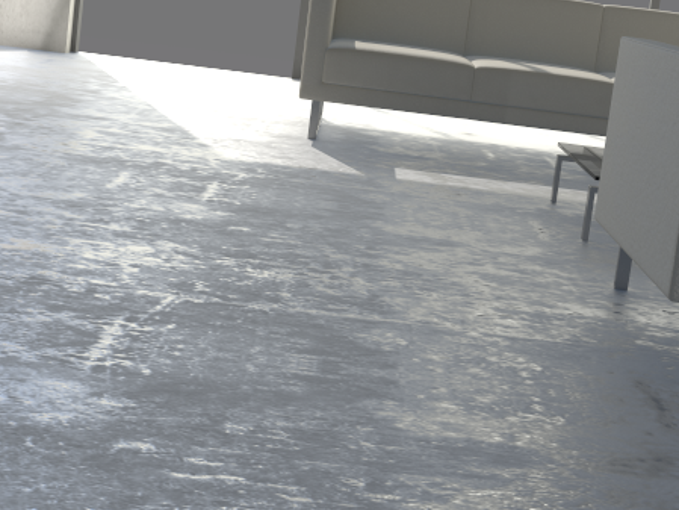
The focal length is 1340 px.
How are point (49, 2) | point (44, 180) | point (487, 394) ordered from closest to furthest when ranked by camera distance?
point (487, 394) → point (44, 180) → point (49, 2)

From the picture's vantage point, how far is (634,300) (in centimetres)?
307

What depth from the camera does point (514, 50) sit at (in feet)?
18.5

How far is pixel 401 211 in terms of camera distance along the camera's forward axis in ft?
12.6

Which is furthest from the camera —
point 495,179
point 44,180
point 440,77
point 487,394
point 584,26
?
point 584,26

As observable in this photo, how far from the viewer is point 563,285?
3.14m

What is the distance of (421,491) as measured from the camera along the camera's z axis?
5.92 ft

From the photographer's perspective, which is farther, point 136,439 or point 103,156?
point 103,156

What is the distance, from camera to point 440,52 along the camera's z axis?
5345 mm

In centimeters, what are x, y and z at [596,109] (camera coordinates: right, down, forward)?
(99, -56, 509)

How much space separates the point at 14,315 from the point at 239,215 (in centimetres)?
118

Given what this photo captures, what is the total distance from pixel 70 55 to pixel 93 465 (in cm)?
590

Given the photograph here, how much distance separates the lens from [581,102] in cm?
509

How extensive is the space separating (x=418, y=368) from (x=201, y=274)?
661 millimetres

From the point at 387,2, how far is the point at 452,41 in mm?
323

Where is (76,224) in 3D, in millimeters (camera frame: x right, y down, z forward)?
(-611, -73, 3162)

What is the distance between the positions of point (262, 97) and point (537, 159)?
162 centimetres

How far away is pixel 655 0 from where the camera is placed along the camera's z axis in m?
7.50

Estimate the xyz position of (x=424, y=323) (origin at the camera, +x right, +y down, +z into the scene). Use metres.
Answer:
(0.17, 0.13, 2.66)

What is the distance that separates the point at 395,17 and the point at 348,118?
1.91ft

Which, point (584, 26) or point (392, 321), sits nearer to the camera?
point (392, 321)

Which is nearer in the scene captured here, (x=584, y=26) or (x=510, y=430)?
(x=510, y=430)

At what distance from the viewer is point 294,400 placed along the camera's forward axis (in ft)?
6.92
